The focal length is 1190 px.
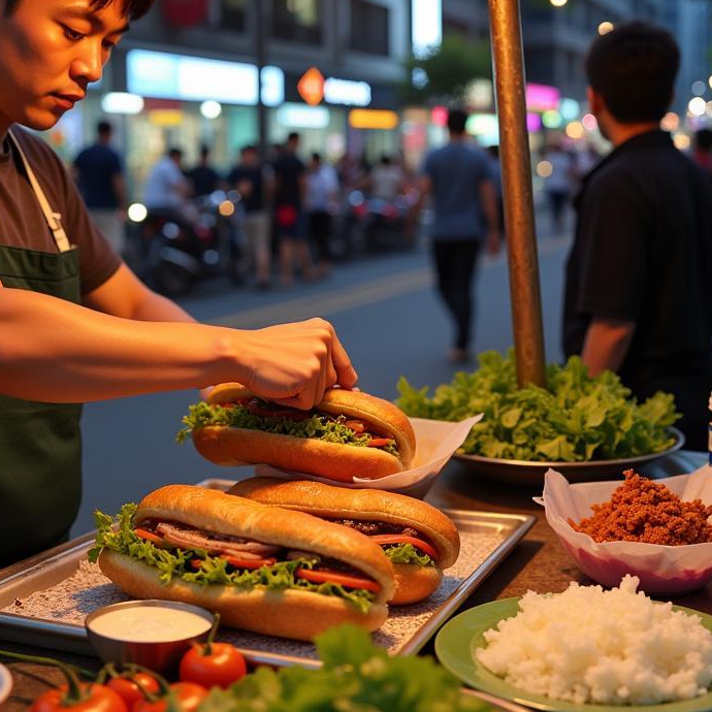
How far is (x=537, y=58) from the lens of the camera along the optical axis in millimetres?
61968

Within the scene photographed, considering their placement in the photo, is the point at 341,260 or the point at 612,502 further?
the point at 341,260

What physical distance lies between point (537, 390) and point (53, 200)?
1295 millimetres

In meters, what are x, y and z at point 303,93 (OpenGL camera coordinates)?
(-1.09, 5.51, -24.81)

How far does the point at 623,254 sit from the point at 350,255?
58.8 feet

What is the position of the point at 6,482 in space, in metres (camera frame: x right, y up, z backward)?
(-0.69, -0.25, -2.34)

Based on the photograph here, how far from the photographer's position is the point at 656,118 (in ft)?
13.8

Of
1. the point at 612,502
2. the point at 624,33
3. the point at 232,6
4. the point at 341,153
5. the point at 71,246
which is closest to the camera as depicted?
the point at 612,502

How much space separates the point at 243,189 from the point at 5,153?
15.2 meters

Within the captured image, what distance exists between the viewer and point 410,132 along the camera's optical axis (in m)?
44.3

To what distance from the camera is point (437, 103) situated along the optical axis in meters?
43.6

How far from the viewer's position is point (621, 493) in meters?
2.37

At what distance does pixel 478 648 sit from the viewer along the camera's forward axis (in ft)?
6.03

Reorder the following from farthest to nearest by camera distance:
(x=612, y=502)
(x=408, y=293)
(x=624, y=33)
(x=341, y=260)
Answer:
1. (x=341, y=260)
2. (x=408, y=293)
3. (x=624, y=33)
4. (x=612, y=502)

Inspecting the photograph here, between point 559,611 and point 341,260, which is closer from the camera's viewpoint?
point 559,611

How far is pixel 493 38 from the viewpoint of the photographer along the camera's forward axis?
304 centimetres

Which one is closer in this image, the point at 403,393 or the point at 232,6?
the point at 403,393

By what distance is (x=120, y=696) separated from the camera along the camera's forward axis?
158 centimetres

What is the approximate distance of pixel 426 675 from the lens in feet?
4.29

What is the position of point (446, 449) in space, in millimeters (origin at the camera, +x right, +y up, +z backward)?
(198, -205, -2619)

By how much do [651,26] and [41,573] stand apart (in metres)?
3.03

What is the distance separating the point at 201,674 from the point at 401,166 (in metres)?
28.4

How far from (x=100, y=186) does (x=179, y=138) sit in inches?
538
